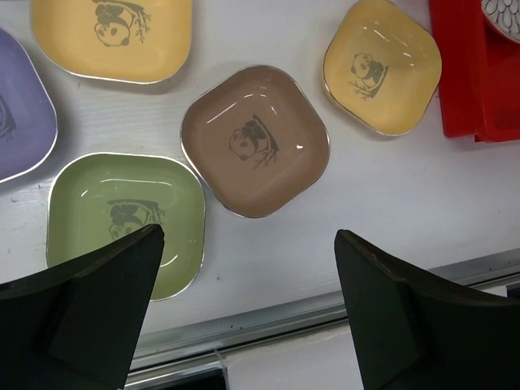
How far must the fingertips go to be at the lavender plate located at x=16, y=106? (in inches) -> Around 11.8 inches, I'd say.
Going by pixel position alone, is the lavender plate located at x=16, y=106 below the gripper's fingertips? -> No.
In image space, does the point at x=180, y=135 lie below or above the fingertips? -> In the image, the point at x=180, y=135 is above the fingertips.
